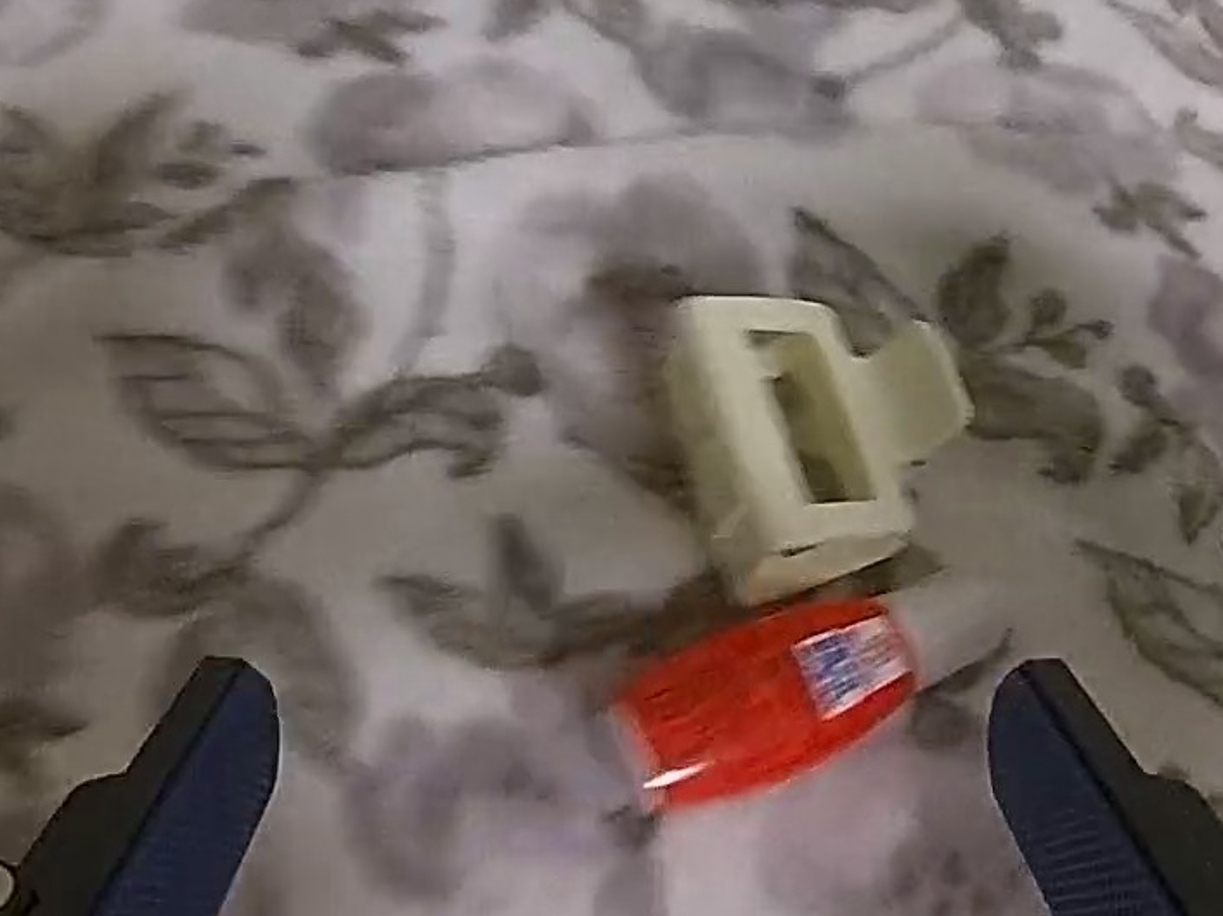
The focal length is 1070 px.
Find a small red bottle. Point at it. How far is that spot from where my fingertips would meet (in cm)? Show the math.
Where the fingertips would meet: at (624, 666), depth ≈ 13.1 cm
Small red bottle: at (770, 696), depth ≈ 16.7 cm
Ahead = object depth - fingertip depth = 16.7 - 13.1 = 3.6 cm
Right of the fingertips ≈ 2.4 cm
Down from the fingertips ≈ 1.5 cm
Distance = sqrt(ahead^2 + right^2 + down^2) = sqrt(3.6^2 + 2.4^2 + 1.5^2) = 4.6 cm
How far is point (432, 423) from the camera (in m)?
0.209
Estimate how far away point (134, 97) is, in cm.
24.6
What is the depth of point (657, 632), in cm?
19.1
